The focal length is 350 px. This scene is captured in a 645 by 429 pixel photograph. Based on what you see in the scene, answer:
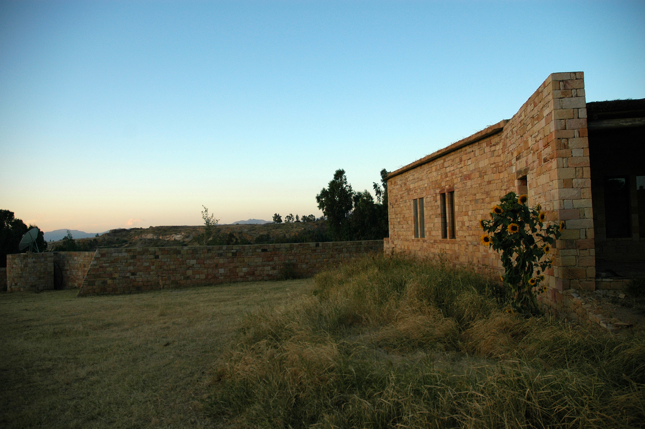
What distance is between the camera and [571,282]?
17.2 feet

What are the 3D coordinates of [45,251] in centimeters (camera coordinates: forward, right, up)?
(2483, -1945, -258)

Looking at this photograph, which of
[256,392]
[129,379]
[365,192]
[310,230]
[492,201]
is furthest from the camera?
[310,230]

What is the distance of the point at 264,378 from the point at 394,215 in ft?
37.5

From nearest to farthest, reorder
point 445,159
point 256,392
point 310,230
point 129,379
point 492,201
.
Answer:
point 256,392 < point 129,379 < point 492,201 < point 445,159 < point 310,230

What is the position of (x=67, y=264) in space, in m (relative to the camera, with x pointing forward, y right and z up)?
(16.55, -11.93, -2.33)

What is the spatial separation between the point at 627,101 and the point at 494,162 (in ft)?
9.43

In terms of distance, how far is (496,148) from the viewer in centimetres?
832

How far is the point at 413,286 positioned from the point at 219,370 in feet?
11.9

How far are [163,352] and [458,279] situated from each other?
5.54 m

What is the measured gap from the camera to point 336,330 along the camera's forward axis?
535cm

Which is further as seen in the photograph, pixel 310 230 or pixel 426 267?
pixel 310 230

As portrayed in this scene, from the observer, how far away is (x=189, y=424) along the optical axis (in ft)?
11.9

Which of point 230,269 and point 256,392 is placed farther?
point 230,269

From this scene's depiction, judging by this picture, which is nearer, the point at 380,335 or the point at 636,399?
the point at 636,399

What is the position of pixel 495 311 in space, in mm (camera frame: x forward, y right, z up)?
(5359, 2618, -1469)

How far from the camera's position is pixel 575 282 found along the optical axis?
17.1 ft

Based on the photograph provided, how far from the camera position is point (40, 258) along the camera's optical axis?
15.9 m

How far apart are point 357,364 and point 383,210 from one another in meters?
27.0

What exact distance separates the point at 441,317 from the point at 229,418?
322 centimetres

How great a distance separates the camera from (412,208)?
1286 centimetres

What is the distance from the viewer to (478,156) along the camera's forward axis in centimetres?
897

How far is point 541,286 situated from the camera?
5664mm
